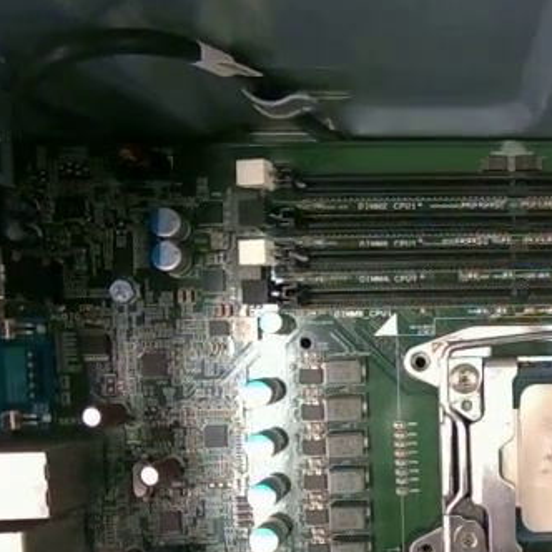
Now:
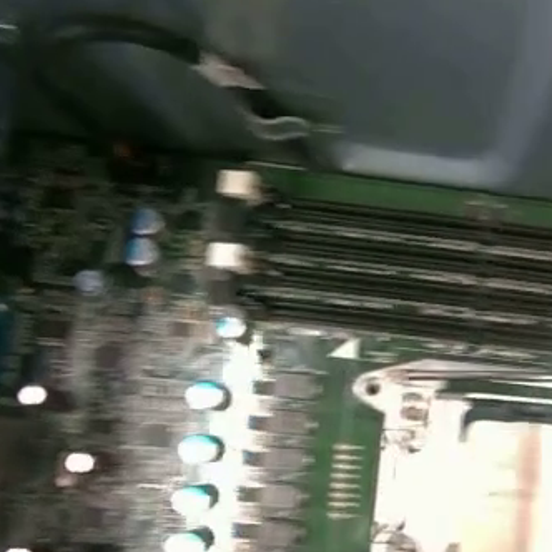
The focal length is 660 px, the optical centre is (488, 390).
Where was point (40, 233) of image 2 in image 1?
[62, 246]
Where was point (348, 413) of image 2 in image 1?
[400, 390]
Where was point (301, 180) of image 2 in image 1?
[314, 152]
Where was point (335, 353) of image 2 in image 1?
[377, 332]
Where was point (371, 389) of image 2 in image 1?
[419, 364]
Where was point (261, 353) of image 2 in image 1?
[303, 341]
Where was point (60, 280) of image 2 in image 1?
[92, 293]
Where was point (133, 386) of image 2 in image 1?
[185, 391]
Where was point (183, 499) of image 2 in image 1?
[255, 493]
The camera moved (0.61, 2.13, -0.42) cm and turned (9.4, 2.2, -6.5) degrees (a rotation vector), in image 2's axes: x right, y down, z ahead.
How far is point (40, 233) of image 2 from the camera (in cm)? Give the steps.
Same point in image 1: (62, 246)
Lens distortion: too large to triangulate
Depth ≈ 18.7 cm
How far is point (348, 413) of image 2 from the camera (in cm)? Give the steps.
Same point in image 1: (400, 390)
Lens distortion: small
With the camera's turn undone = (400, 390) rotated by (-9.4, -2.2, 6.5) degrees = (367, 488)
Shift in y = 488 - 413 = 75 px
Pixels from centre = 488 - 390 = 98 px
Depth = (focal length · move down - pixels from centre · move ahead) / shift = (660 · 2.13 - 98 · (-0.42)) / 75 = (1405.8 - (-41.16)) / 75 = 1446.96 / 75 = 19.3 cm
